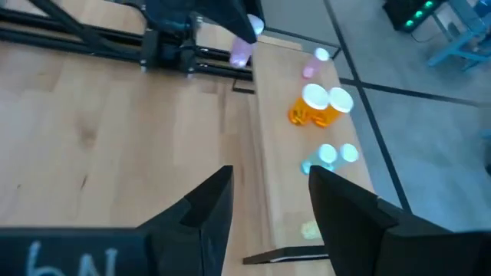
Without moving the white cap @ (314, 93), would the gripper need to be moved left to get in line with it? Answer in JSON. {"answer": false}
Answer left or right: which side of the hand is the pink bottle @ (321, 54) on in the photo? Answer in JSON. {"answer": "right"}
